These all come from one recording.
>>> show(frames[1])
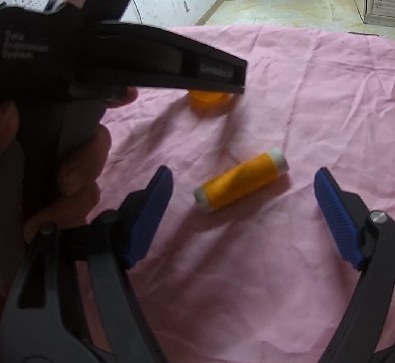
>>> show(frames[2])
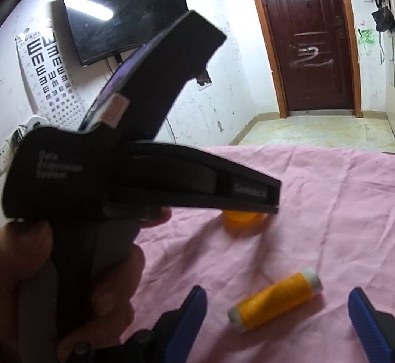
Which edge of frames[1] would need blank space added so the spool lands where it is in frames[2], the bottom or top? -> top
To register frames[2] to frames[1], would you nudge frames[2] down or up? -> up
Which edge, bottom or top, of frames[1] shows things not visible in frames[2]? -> bottom
